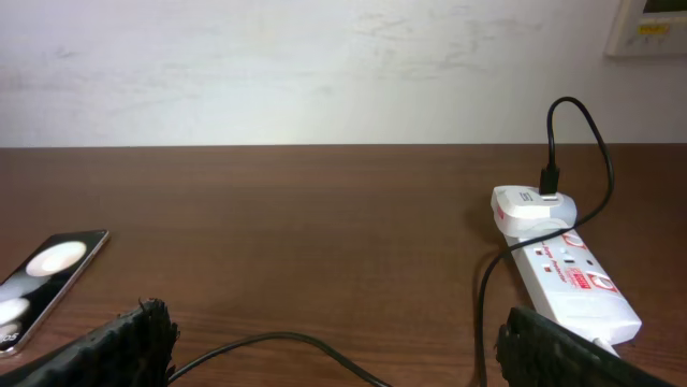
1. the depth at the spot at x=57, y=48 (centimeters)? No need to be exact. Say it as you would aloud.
fifty-nine centimetres
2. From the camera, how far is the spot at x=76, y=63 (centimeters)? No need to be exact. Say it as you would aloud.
sixty centimetres
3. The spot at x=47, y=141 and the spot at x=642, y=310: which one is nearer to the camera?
the spot at x=642, y=310
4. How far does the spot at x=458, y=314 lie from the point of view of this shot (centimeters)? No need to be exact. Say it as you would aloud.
thirty centimetres
